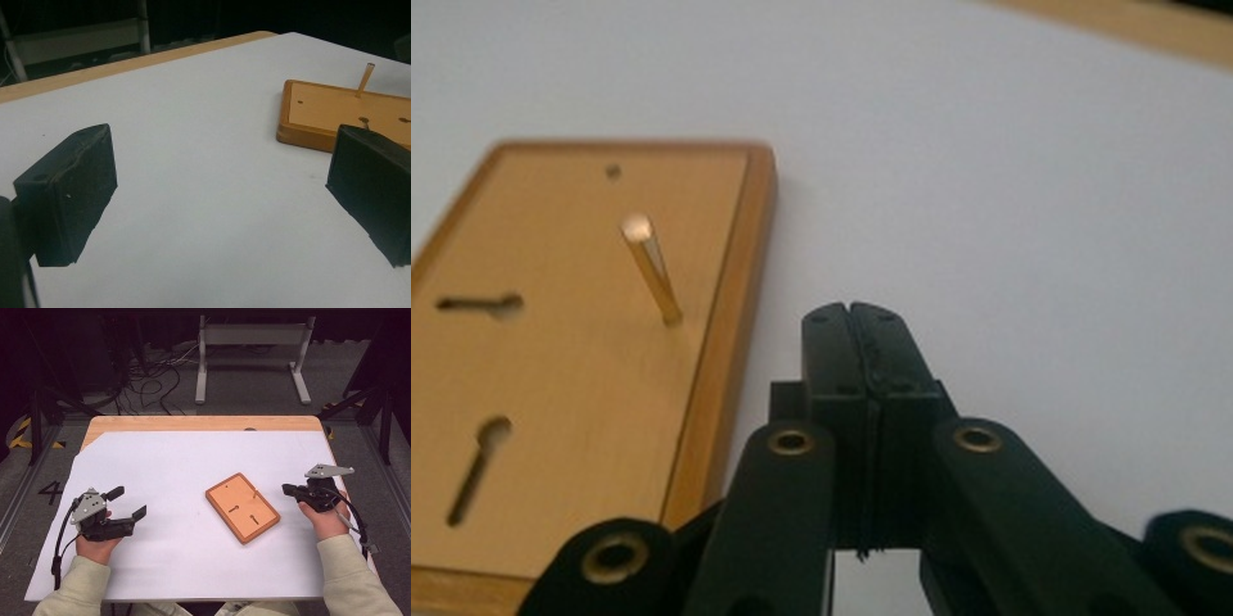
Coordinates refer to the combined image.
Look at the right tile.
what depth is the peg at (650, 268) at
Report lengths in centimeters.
Close to 15.0 cm.

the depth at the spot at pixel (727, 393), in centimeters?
It's about 16.0 cm away.

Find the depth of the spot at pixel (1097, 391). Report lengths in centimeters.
Looks like 17.3 cm.

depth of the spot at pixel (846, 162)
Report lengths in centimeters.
Somewhere near 23.6 cm.

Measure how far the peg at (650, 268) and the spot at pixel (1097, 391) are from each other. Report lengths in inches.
They're about 5.4 in apart.

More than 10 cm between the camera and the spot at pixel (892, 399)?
no

